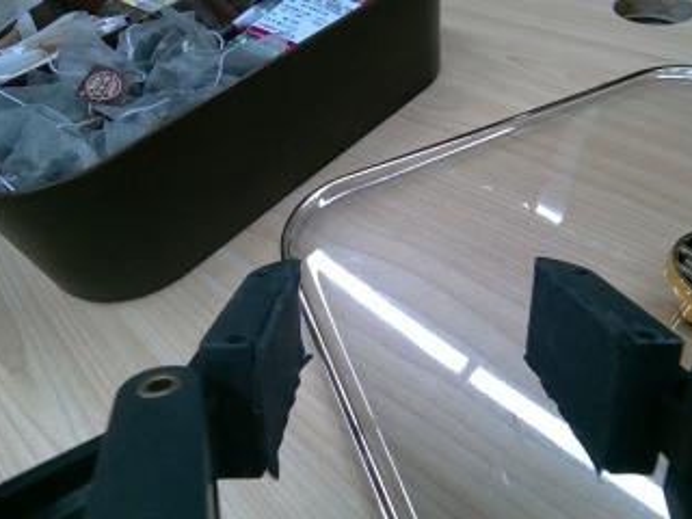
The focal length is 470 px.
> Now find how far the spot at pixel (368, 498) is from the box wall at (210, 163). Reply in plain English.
~134 mm
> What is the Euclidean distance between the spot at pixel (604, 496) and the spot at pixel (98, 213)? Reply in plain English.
~185 mm
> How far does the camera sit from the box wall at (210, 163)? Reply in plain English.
189 mm, roughly.
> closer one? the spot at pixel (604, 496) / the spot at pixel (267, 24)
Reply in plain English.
The spot at pixel (604, 496) sits closer.
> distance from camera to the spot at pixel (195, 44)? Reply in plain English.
It's about 226 mm away.
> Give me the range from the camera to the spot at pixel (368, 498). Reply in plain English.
Roughly 140 mm.
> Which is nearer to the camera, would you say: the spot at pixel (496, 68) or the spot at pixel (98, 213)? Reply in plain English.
The spot at pixel (98, 213) is closest.
